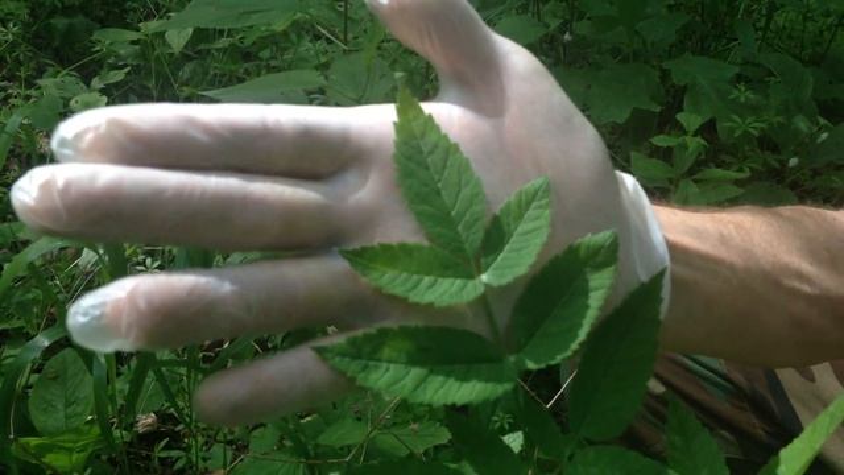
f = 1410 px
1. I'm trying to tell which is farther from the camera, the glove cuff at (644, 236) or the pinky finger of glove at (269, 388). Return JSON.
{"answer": "glove cuff"}
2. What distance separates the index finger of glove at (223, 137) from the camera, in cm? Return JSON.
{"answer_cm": 34.3}
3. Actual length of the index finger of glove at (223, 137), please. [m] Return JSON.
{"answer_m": 0.082}
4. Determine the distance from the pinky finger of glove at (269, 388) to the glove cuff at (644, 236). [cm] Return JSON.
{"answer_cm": 13.7}
